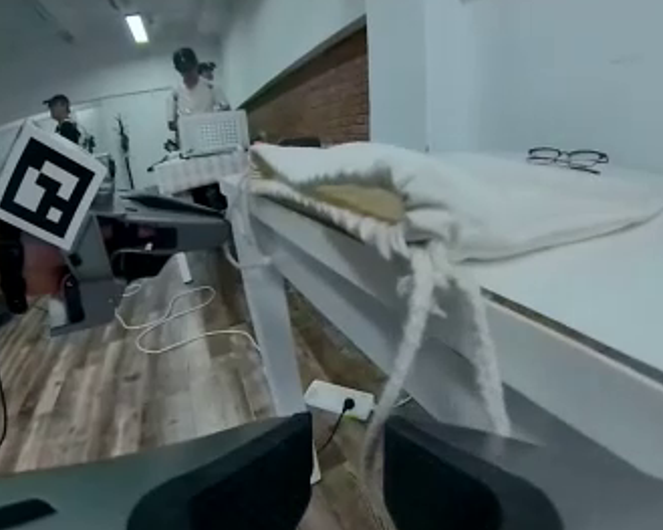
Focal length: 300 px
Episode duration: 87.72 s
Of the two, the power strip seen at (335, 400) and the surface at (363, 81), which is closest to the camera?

power strip seen at (335, 400)

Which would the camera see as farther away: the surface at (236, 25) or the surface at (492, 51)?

surface at (236, 25)

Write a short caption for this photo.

Gripper approaching a white drawstring bag

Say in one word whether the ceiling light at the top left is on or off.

On

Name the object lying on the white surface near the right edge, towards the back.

a pair of glasses

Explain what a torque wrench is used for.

A torque wrench is used to tighten a bolt or nut to a specific torque.

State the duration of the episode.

87.72 s

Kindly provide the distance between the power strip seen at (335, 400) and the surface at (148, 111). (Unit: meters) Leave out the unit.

5.78

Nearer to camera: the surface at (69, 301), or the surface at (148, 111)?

surface at (69, 301)

